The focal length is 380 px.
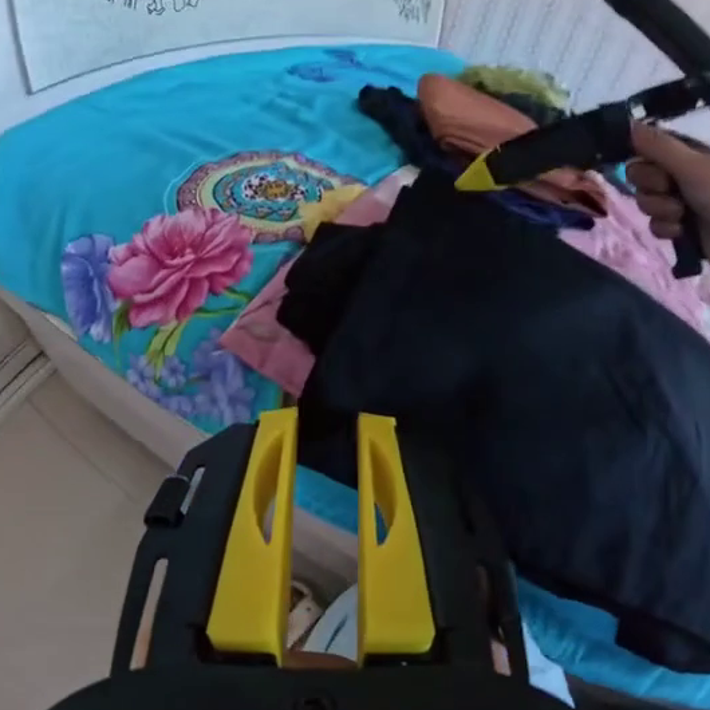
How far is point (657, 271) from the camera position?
0.54m

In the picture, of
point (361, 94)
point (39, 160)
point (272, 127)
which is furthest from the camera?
point (361, 94)

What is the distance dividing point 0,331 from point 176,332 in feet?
2.89

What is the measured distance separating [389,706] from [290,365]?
0.24 m

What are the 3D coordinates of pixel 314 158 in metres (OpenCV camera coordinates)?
(-0.050, -0.259, 0.465)

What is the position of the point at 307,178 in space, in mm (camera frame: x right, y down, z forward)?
(-53, -209, 424)

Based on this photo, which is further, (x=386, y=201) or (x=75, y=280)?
(x=386, y=201)

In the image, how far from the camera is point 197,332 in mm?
292

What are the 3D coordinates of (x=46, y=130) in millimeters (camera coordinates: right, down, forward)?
(-455, -366, 405)

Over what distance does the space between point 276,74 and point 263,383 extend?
82.7cm

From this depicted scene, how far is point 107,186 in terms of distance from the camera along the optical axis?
36.1 cm

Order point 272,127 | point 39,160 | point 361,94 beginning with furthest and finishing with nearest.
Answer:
point 361,94, point 272,127, point 39,160

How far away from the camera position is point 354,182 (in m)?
0.43

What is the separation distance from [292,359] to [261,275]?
84mm

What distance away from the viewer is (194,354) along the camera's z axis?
0.956ft

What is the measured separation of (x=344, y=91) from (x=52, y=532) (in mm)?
1163

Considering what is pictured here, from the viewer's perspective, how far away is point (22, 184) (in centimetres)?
34.7

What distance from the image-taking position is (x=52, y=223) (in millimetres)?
329

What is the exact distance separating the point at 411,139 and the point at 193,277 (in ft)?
1.37

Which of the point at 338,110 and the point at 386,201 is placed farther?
the point at 338,110

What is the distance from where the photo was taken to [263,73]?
0.72 m

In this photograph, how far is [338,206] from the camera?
384mm

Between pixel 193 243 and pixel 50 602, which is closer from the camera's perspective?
pixel 193 243
